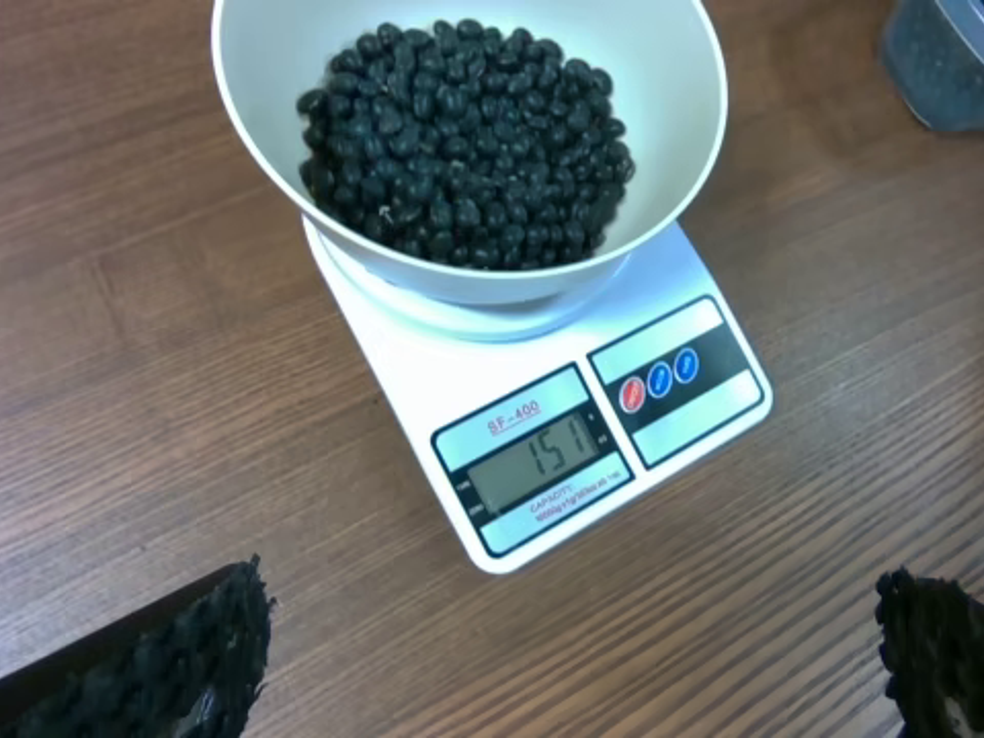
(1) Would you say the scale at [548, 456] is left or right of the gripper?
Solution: Left, judging by the image.
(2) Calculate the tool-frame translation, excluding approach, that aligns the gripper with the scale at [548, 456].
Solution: It's 1.8 centimeters left and 7.7 centimeters down.
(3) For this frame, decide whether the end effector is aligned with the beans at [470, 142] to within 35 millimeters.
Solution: No
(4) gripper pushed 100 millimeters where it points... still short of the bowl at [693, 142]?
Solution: Yes
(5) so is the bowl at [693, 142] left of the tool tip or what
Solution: No
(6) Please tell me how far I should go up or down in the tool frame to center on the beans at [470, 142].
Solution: You'd move 3.7 centimeters up.
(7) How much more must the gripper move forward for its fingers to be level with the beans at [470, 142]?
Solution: The beans at [470, 142] is 20.5 centimeters ahead.
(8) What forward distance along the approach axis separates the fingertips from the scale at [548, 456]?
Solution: About 15.5 centimeters along the axis.
